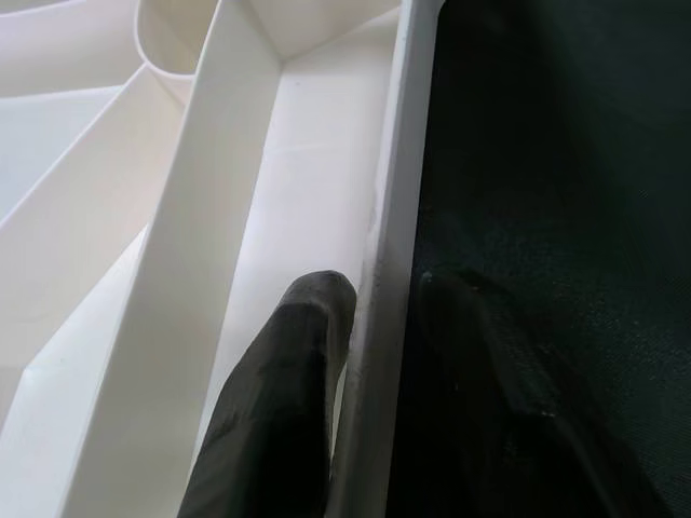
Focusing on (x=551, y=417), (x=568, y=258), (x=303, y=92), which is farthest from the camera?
(x=303, y=92)

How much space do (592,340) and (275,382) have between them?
0.053 meters

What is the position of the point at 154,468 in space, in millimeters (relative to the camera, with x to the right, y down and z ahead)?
(-40, 44, 90)

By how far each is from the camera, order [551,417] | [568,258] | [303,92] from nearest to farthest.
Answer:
1. [551,417]
2. [568,258]
3. [303,92]

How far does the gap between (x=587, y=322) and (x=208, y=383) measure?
8.6cm

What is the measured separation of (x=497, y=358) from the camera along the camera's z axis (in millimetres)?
68

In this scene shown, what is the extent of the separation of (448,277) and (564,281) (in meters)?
0.022

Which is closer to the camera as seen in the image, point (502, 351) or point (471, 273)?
point (502, 351)

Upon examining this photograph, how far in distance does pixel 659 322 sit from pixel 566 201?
0.029 m

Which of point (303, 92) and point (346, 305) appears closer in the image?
point (346, 305)

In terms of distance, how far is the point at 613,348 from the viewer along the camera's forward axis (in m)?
0.074

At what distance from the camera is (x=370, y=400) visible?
0.073 metres

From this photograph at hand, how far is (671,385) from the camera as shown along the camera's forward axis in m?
0.074

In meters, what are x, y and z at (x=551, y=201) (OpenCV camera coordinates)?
(0.043, -0.012, 0.092)

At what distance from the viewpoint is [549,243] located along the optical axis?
0.277 ft

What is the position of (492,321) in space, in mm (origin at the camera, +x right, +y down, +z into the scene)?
(24, 11, 75)

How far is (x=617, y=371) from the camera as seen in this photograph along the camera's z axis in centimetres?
7.2

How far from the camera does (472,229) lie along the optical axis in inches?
3.49

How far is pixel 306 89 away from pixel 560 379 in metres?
0.114

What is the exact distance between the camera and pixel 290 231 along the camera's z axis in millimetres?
108

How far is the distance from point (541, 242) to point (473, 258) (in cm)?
1.4

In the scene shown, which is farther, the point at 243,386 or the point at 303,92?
the point at 303,92

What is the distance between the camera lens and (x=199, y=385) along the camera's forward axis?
108mm
